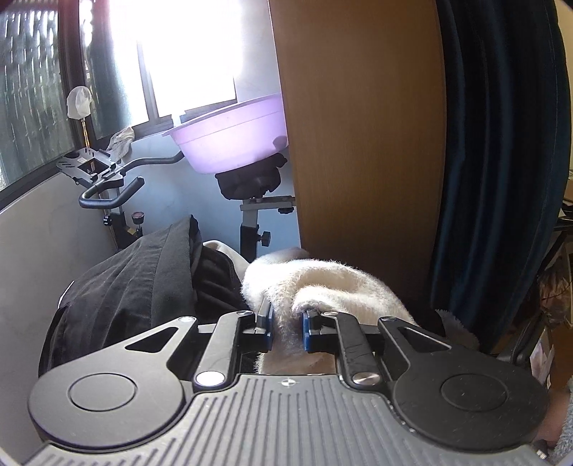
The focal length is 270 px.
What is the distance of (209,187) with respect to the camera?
46.16 inches

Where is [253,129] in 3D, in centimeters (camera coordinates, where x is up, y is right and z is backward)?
(30.3, -9.7, -71.0)

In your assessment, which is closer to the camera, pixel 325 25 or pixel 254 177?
pixel 325 25

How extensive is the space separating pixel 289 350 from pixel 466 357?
0.072 meters

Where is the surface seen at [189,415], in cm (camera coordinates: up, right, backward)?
(-3.9, -2.1, -4.6)

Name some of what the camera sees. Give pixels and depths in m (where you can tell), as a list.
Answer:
- wooden panel (362, 143): 0.401 m
- cream fleece garment (333, 287)
- exercise bike (107, 190)
- basin (229, 143): 0.713 m
- curtain (501, 161)

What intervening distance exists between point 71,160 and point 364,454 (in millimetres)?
1281

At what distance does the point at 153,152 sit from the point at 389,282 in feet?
3.974

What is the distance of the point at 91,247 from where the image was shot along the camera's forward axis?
3.809 feet

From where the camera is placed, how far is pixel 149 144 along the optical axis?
1.147m

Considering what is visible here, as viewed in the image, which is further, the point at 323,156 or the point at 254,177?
the point at 254,177

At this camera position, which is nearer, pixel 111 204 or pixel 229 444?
pixel 229 444

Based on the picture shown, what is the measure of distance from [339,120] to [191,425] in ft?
1.472

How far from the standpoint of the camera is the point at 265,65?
36.35 inches

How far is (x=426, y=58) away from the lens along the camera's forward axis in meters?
0.367

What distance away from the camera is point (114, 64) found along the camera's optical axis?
1038mm

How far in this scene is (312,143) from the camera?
40.0cm

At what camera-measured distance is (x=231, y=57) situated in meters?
0.947
